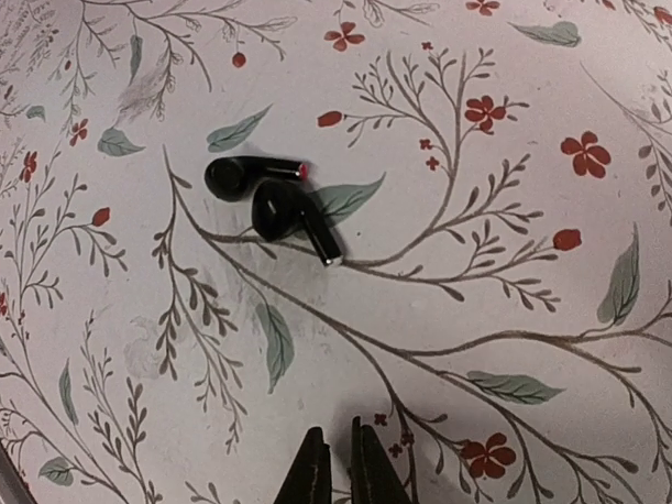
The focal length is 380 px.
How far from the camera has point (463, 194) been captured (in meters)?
0.104

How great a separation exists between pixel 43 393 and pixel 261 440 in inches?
4.52

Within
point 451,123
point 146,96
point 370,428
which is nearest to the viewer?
point 370,428

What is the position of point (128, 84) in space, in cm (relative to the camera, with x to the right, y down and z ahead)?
(-9.6, -7.7, 14.4)

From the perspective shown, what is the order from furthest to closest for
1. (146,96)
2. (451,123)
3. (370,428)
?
(146,96) → (451,123) → (370,428)

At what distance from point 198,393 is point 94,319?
2.22 inches

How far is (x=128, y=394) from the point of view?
118 mm

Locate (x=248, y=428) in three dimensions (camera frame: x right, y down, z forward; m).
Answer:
(-0.027, 0.055, 0.107)

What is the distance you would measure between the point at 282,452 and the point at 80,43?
238 millimetres

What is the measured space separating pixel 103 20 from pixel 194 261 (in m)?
0.171

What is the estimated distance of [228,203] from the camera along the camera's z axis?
0.395 ft

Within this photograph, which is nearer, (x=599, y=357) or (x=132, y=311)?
(x=599, y=357)

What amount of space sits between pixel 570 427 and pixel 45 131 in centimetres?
26.5

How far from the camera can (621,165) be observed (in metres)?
0.094

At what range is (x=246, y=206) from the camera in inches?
4.67

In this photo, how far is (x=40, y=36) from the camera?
18.4 cm

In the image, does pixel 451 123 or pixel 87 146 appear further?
pixel 87 146

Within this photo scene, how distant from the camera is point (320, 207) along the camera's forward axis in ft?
0.371

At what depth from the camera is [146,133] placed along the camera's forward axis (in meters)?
0.135

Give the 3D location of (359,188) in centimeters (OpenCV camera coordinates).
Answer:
(0.7, -1.9, 11.1)

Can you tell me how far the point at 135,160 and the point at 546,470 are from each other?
0.594 feet

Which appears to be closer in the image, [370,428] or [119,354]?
[370,428]

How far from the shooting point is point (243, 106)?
0.126m
